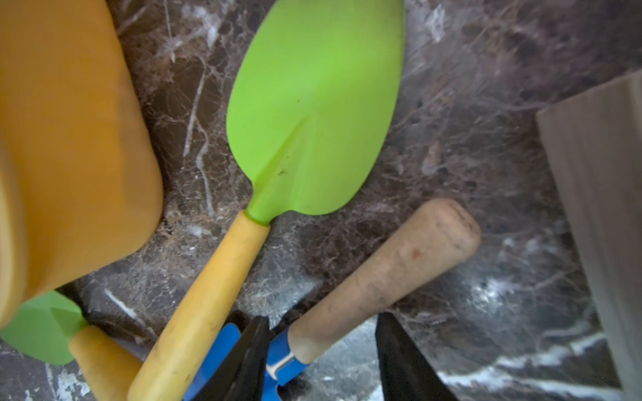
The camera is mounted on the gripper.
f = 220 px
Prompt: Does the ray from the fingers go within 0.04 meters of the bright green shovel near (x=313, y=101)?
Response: no

